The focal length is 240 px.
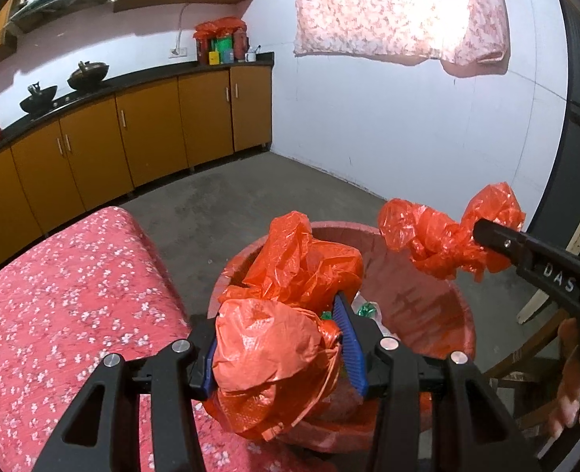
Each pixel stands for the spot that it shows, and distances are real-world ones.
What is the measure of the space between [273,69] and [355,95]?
762mm

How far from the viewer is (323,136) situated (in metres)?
1.535

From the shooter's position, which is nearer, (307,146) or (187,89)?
(187,89)

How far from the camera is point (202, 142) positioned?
5.084 ft

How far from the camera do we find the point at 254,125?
1758mm

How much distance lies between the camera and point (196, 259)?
0.990 metres

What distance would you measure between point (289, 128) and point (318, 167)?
389mm

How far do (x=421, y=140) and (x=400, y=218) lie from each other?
114.3cm

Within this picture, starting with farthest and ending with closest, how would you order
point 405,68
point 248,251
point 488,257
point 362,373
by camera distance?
point 405,68
point 248,251
point 488,257
point 362,373

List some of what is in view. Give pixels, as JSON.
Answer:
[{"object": "curtain", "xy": [400, 17]}, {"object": "covered table", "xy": [69, 295]}]

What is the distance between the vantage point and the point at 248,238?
43.46 inches

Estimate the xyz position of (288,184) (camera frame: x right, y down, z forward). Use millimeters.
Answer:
(-8, -326, 1527)

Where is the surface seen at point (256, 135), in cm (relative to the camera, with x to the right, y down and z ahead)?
(-26.2, -80.2, 182.5)

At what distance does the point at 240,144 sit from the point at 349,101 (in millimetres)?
893

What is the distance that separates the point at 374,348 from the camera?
73 mm

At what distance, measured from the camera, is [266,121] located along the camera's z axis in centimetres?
181.5

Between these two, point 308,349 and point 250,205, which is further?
point 250,205

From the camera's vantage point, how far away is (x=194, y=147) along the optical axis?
1.528 metres
